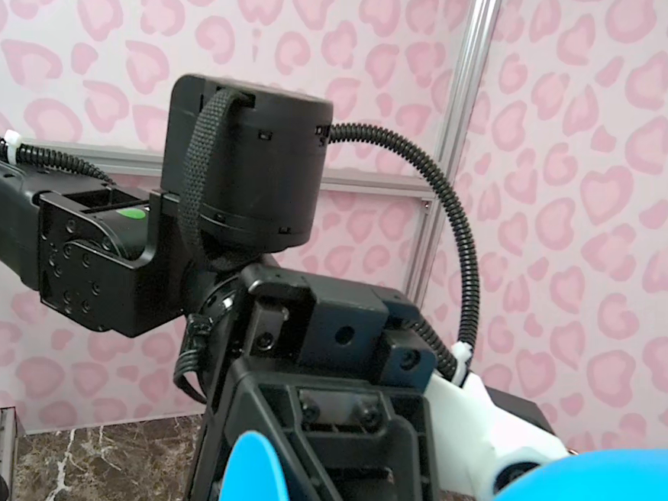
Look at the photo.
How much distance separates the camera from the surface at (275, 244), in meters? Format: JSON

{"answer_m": 0.224}

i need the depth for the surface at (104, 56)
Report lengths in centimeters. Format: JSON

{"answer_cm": 70.0}

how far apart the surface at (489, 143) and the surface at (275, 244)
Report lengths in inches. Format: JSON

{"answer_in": 30.5}

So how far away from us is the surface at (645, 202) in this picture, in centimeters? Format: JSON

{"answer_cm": 70.8}

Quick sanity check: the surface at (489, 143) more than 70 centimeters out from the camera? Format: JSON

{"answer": true}

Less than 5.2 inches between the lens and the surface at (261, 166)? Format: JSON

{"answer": false}

